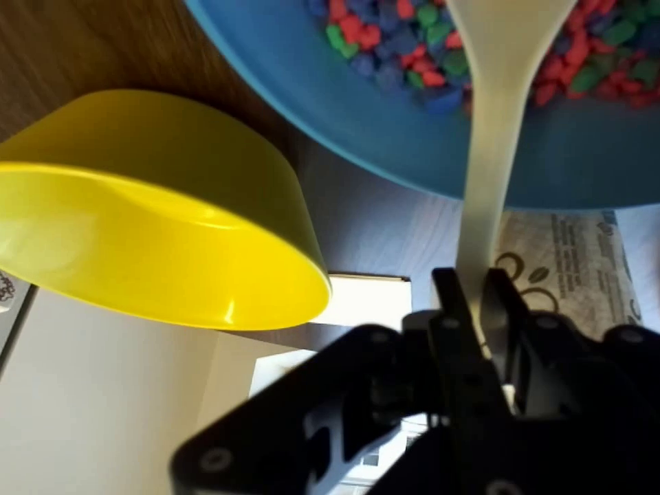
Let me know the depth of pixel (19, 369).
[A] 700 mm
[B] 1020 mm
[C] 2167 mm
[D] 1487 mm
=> [D]
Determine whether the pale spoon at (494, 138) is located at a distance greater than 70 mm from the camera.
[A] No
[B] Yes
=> [B]
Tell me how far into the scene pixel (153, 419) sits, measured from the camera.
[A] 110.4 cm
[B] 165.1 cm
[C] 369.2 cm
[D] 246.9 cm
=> [B]
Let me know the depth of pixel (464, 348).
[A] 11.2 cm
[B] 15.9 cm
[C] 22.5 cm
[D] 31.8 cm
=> [A]
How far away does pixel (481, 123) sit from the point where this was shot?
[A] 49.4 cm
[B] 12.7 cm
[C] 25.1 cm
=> [B]
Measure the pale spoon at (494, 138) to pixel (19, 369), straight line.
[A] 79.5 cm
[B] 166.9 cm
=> [B]
